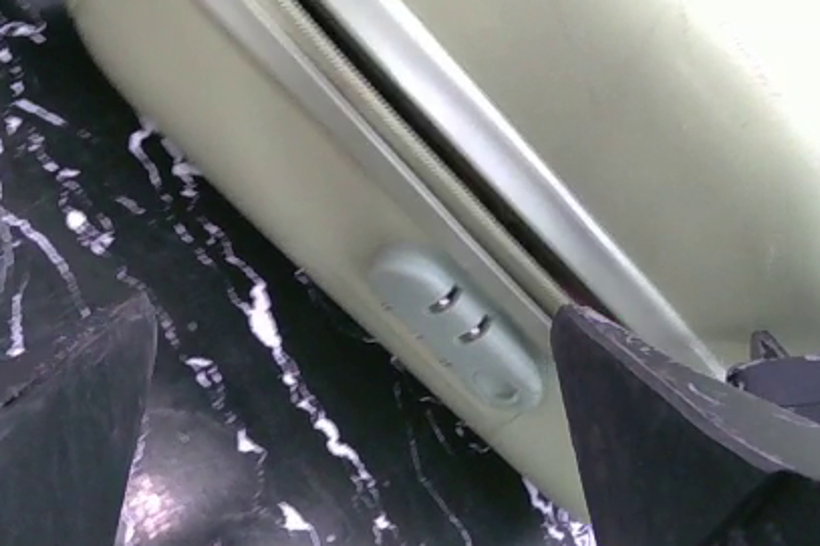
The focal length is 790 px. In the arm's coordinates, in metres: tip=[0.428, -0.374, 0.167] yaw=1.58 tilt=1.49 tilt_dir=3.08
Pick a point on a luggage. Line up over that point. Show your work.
Luggage: at (530, 25)
Where the gripper would land: (49, 488)
Error right in the image ≈ 0.050 m
Error up in the image ≈ 0.107 m
Image right, in the arm's axes = (cos(yaw), sin(yaw)) = (cos(1.58), sin(1.58)) = (-0.009, 1.000)
Image up, in the arm's axes = (-sin(yaw), cos(yaw)) = (-1.000, -0.009)
Move = error right × image right + error up × image up = 0.050 × (-0.009, 1.000) + 0.107 × (-1.000, -0.009) = (-0.107, 0.049) m
Goal = tip + move = (0.428, -0.374) + (-0.107, 0.049) = (0.321, -0.325) m
Length of the move = √((-0.107)² + 0.049²) = 0.118 m
Lined up before moving (within 0.02 m)? 0.118 ≥ 0.02, so no
